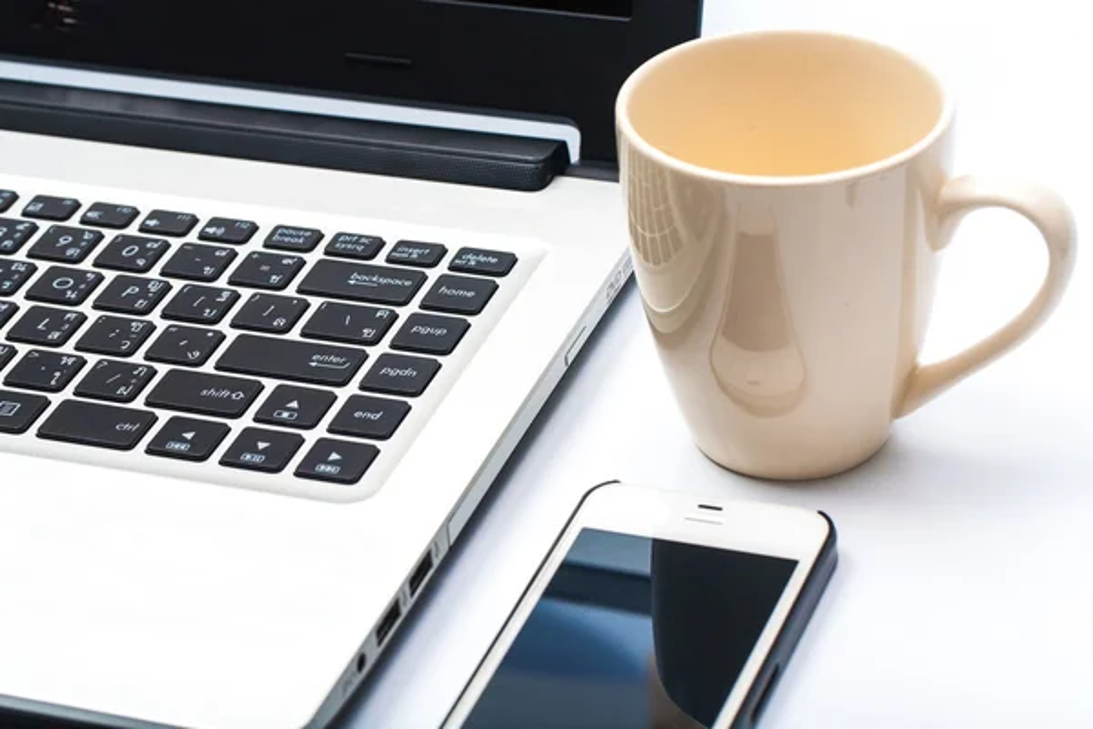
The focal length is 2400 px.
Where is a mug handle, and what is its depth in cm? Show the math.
Position in the image: (1033, 312)
Opposite edges: (902, 416), (1037, 186)
Apparent size = sqrt((1037 - 902)^2 + (416 - 186)^2) = 267 px
Real size: about 6.7 cm
Distance from the camera = focal length * real size / apparent size = 2400 * 6.7 / 267 = 60.2 cm
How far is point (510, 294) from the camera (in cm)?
70.0
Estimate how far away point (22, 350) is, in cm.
68.8
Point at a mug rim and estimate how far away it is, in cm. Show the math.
Position in the image: (776, 179)
Opposite edges: (616, 110), (951, 121)
Apparent size = sqrt((951 - 616)^2 + (121 - 110)^2) = 335 px
Real size: about 8.5 cm
Distance from the camera = focal length * real size / apparent size = 2400 * 8.5 / 335 = 60.9 cm
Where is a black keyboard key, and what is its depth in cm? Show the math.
Position in the image: (292, 359)
Opposite edges: (223, 356), (363, 363)
Apparent size = sqrt((363 - 223)^2 + (363 - 356)^2) = 140 px
Real size: about 3.9 cm
Distance from the camera = focal length * real size / apparent size = 2400 * 3.9 / 140 = 66.9 cm
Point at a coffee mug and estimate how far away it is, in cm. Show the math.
Position in the image: (802, 243)
Opposite edges: (758, 35), (853, 465)
Apparent size = sqrt((853 - 758)^2 + (465 - 35)^2) = 440 px
Real size: about 11.4 cm
Distance from the camera = focal length * real size / apparent size = 2400 * 11.4 / 440 = 62.2 cm
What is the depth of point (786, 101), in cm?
66.2
